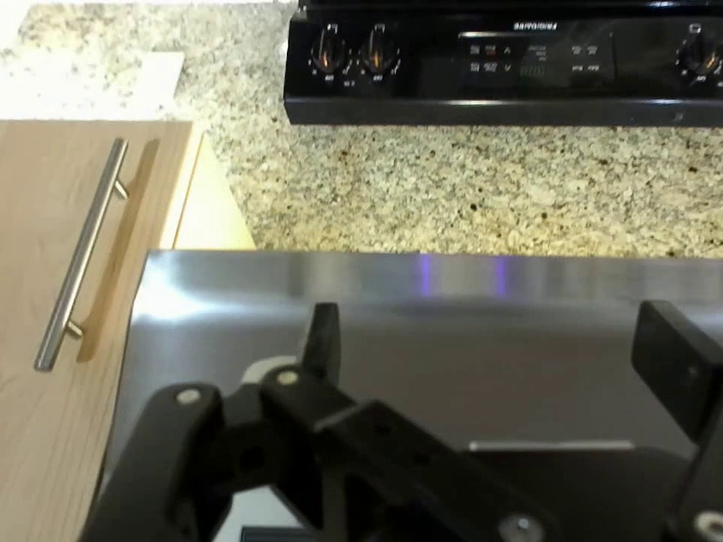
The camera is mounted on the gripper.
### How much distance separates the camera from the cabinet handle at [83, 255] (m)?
0.433 m.

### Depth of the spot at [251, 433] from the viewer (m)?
Estimated at 0.112 m.

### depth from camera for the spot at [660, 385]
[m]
0.143 m, roughly.

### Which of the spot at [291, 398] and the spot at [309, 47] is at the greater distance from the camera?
Farther: the spot at [309, 47]

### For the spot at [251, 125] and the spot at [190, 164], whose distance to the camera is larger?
The farther one is the spot at [251, 125].

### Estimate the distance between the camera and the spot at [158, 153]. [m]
Maybe 0.515 m.

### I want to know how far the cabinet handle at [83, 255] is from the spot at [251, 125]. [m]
About 0.540 m.

